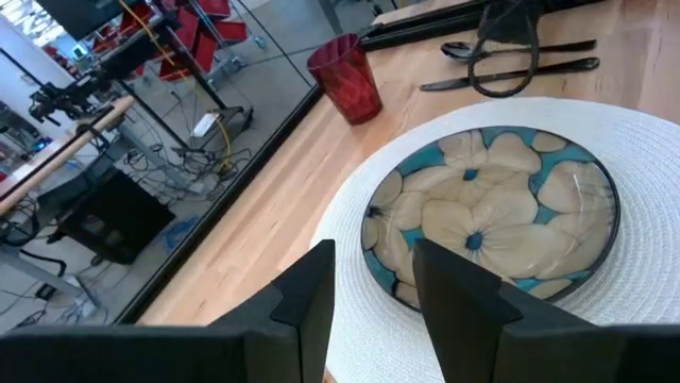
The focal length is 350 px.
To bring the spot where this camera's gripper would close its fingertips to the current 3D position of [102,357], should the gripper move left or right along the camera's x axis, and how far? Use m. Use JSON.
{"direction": "left", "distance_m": 0.035}

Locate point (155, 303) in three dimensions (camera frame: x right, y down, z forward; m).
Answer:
(-0.264, 0.152, 0.483)

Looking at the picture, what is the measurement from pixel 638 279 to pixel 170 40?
10.957 feet

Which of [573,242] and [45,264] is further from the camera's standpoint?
[45,264]

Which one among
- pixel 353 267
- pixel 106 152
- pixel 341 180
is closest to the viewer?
pixel 353 267

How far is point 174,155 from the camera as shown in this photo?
3.18 m

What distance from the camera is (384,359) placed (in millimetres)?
281

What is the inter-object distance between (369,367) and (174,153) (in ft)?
10.93

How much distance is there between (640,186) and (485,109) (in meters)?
0.19

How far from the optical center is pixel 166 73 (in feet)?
11.46

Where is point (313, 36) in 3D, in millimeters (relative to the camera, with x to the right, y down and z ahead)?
(-316, -1741, 3759)

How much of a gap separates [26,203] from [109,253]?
0.54 m

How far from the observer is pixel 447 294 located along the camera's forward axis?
0.258 feet

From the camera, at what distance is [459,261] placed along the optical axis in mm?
87

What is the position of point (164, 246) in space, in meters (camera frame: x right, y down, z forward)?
(-1.239, 0.350, 2.375)

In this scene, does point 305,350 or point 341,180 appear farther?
point 341,180

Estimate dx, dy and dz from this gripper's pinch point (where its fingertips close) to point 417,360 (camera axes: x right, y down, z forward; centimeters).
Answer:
(4.8, 10.9, 15.9)

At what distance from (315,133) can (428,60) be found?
0.758ft

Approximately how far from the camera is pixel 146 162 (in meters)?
2.74

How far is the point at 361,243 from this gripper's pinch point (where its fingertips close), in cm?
23.3

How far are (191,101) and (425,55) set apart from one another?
361.6cm

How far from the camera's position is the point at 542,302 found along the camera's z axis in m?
0.07

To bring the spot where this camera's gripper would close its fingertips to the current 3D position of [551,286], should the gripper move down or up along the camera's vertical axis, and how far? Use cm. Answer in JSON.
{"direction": "down", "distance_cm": 4.5}

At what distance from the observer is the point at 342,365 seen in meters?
0.29

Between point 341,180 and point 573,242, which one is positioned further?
point 341,180

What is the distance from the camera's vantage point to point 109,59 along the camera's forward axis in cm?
234.7

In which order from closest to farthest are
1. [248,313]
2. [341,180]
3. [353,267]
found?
[248,313], [353,267], [341,180]
